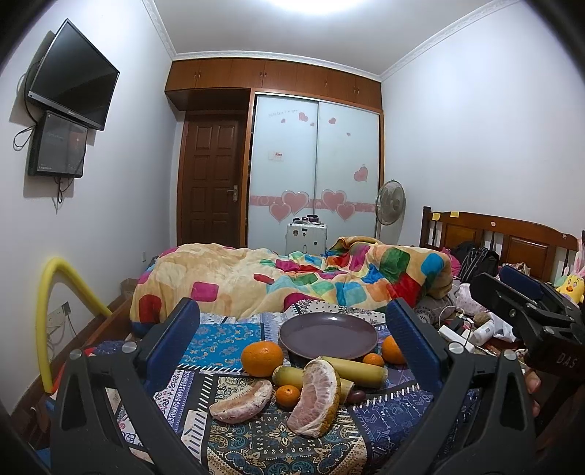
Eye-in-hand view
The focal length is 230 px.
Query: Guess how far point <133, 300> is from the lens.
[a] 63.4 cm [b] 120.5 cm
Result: [a] 63.4 cm
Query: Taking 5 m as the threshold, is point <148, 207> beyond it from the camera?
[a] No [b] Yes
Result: [a] No
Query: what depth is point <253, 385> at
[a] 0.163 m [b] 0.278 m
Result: [b] 0.278 m
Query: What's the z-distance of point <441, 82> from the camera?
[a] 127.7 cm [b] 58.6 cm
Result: [a] 127.7 cm
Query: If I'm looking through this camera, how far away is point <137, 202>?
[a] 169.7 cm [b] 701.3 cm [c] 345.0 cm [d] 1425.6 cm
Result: [a] 169.7 cm
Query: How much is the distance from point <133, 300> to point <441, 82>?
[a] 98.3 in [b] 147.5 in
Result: [a] 98.3 in
